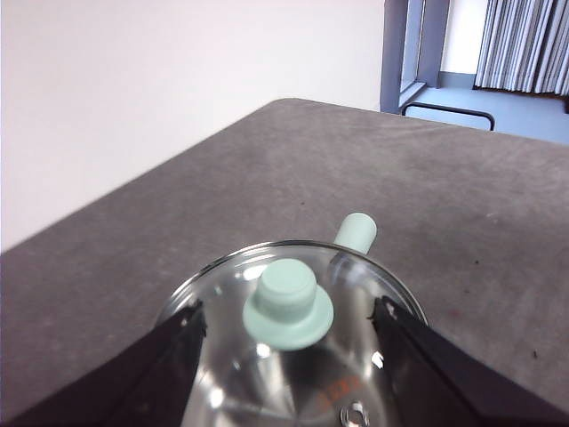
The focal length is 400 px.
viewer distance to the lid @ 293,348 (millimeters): 206
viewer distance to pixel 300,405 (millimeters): 285
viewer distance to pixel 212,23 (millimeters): 735
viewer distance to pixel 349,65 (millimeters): 1204
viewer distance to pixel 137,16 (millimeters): 614
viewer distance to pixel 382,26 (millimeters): 1309
